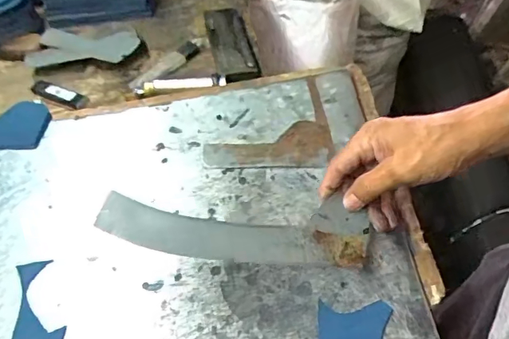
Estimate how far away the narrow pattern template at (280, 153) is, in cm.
52.6
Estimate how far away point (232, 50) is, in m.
0.644
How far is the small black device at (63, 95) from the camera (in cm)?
62.3
